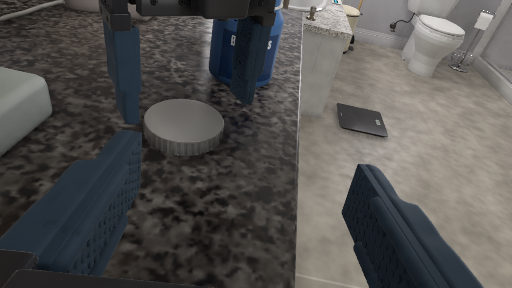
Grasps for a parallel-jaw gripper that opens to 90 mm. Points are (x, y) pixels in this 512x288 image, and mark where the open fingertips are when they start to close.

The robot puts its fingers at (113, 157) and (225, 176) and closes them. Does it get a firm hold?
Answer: No

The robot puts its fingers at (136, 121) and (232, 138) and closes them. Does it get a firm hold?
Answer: Yes

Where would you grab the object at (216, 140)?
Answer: [[132, 126], [233, 132]]

